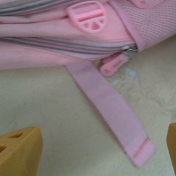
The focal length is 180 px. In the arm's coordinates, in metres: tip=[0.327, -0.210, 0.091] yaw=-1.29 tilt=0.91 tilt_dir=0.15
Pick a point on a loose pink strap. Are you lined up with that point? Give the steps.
Loose pink strap: at (110, 107)
Spot straight below the gripper: (88, 140)
Gap right in the picture ≈ 0.020 m
Gap up in the picture ≈ 0.031 m
Picture right, in the arm's axes = (cos(yaw), sin(yaw)) = (cos(-1.29), sin(-1.29)) = (0.277, -0.961)
Picture up, in the arm's axes = (-sin(yaw), cos(yaw)) = (0.961, 0.277)
Move = gap right × picture right + gap up × picture up = 0.020 × (0.277, -0.961) + 0.031 × (0.961, 0.277) = (0.035, -0.011) m
New position = tip + move = (0.327, -0.210) + (0.035, -0.011) = (0.362, -0.221) m
Distance to move = √(0.035² + (-0.011)²) = 0.037 m
Lined up (within 0.02 m)? 0.037 ≥ 0.02, so no
